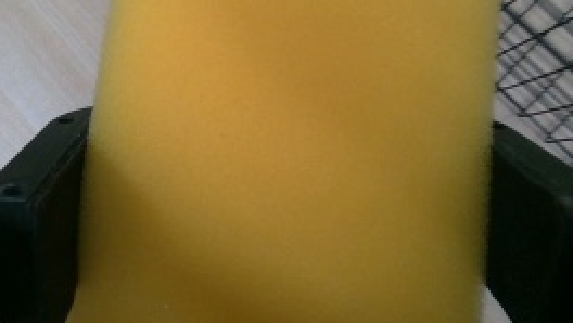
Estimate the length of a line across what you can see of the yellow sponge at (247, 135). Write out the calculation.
Actual span ≈ 6.2 cm
Edges: (92, 126), (489, 150)
Span in pixels = sqrt((489 - 92)^2 + (150 - 126)^2) = 398 px
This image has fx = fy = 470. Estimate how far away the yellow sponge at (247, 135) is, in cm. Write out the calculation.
Distance from the camera = focal length * actual span / span in pixels = 470 * 6.2 / 398 = 7.3 cm
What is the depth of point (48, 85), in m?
0.200
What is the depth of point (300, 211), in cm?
7.0
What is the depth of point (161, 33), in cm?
7.2
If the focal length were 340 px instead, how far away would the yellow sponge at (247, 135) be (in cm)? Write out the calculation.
Distance from the camera = focal length * actual span / span in pixels = 340 * 6.2 / 398 = 5.3 cm
